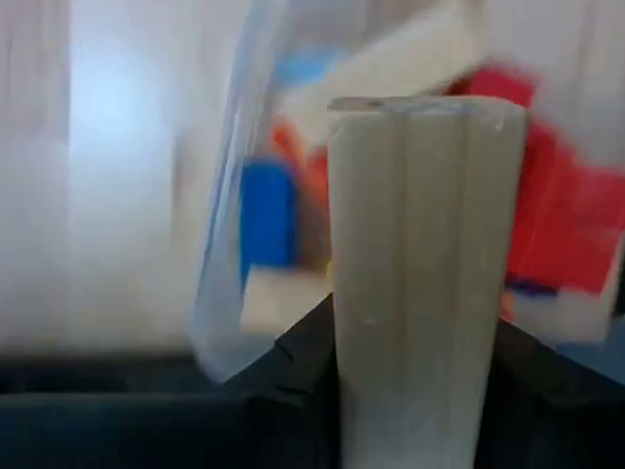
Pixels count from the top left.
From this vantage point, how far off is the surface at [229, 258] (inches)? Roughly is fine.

Close to 9 in.

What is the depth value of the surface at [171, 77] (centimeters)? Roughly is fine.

Looks like 20 cm.

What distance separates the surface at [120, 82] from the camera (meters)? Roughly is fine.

Roughly 0.20 m.

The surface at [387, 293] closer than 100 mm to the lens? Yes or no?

yes

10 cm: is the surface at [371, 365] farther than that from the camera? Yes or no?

no

